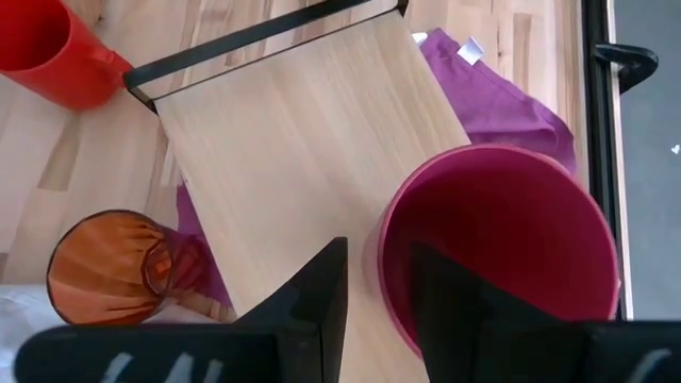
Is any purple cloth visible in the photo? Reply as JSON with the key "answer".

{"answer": "yes"}

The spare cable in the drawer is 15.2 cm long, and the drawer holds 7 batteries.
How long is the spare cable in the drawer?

The spare cable is 15.2 cm long.

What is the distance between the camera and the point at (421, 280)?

8.7 cm

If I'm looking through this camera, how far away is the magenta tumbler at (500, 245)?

16.5 cm

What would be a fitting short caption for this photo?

Colorful cups on a wooden tabletop

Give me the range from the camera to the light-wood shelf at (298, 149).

24.3 cm

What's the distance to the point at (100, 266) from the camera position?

29.4 cm

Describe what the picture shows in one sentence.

A gripper reaches over a pink container beside a light wooden board with a black metal frame, with a red cup, a see-through orange glass and purple cloth on a wooden surface.

